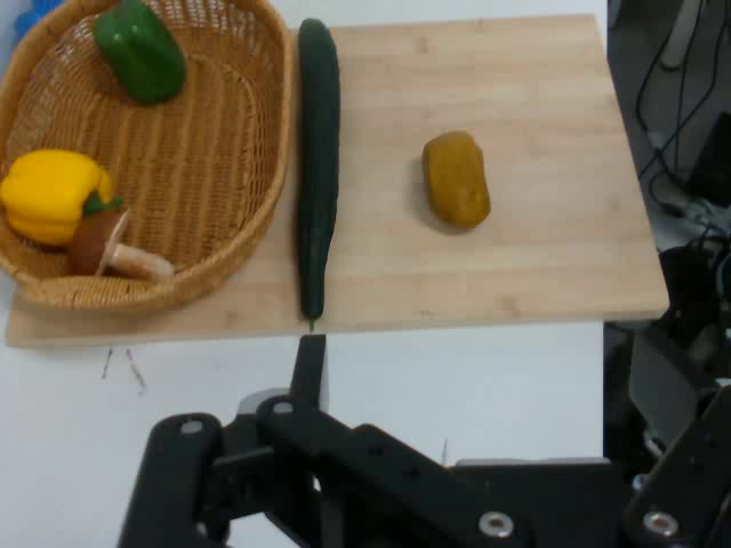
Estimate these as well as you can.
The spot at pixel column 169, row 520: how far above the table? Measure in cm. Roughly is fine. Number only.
43
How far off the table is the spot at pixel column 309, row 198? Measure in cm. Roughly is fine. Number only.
3
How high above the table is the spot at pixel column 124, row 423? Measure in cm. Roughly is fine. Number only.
0
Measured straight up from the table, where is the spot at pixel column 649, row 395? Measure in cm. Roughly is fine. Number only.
36
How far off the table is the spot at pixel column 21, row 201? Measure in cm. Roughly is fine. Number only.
7
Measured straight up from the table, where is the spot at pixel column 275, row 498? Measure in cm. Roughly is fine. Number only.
40
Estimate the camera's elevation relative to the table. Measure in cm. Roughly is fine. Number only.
54
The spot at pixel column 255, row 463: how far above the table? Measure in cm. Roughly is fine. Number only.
41
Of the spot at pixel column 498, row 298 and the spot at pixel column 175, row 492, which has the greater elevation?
spot at pixel column 175, row 492
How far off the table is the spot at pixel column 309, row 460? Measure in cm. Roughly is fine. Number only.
41
